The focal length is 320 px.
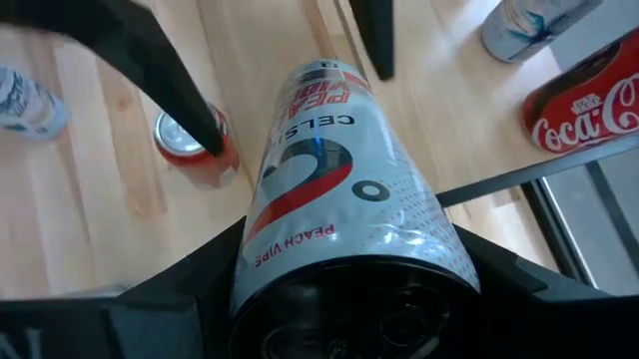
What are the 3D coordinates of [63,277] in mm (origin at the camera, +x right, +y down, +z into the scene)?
(-273, 109, 345)

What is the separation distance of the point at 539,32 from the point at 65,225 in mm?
503

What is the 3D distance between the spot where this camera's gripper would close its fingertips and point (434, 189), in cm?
18.0

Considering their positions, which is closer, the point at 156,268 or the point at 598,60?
the point at 598,60

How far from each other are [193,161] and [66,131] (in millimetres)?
223

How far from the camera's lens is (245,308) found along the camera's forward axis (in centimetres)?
6.2

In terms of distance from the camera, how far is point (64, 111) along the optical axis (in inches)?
14.88

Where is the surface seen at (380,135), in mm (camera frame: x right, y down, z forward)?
(19, -12, 95)

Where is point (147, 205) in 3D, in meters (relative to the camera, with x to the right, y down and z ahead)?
(-0.197, 0.034, 0.375)

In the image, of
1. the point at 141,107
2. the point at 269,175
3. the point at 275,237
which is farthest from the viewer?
the point at 141,107

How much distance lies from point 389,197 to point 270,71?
402mm

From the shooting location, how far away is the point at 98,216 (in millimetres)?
364

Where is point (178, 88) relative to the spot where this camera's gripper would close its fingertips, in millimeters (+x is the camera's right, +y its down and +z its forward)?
(-62, -51, 10)

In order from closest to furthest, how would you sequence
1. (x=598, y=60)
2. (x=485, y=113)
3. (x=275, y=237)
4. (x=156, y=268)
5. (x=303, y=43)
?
1. (x=275, y=237)
2. (x=598, y=60)
3. (x=485, y=113)
4. (x=156, y=268)
5. (x=303, y=43)

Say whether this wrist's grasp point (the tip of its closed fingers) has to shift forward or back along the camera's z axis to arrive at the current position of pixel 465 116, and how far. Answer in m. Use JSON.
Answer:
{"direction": "forward", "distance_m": 0.179}

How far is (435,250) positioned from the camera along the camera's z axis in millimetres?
62

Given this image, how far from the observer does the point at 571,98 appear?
0.237m

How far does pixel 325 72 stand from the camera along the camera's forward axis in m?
0.143

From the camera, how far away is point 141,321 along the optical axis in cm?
4.4

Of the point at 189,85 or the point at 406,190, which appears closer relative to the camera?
the point at 406,190

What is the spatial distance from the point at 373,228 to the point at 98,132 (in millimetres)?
430

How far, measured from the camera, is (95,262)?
353 millimetres

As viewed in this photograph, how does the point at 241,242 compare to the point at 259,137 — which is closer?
the point at 241,242

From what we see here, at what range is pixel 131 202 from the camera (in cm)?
37.3

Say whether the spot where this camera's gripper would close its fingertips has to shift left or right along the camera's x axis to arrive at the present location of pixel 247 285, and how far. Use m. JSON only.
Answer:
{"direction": "left", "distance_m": 0.024}

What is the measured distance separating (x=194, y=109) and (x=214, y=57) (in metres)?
0.346

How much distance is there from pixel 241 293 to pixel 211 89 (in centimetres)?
39.9
